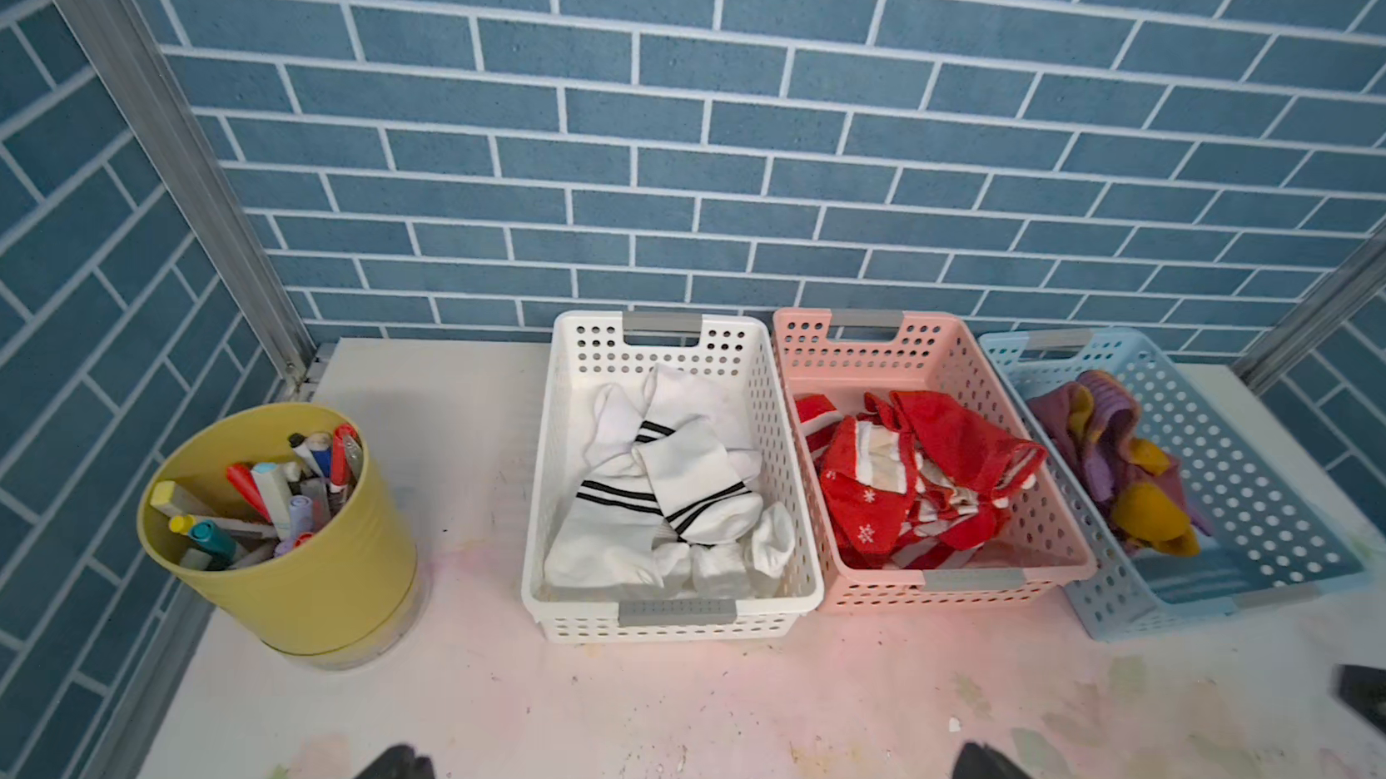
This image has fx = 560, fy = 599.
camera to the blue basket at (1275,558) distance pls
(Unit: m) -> The camera is 0.498 m from the blue basket at (1275,558).
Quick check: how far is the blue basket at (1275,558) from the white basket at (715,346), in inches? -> About 21.3 in, straight-line.
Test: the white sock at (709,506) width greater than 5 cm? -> yes
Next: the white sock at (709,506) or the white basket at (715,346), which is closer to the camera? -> The white sock is the nearer one.
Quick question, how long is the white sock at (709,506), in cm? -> About 12.1 cm.
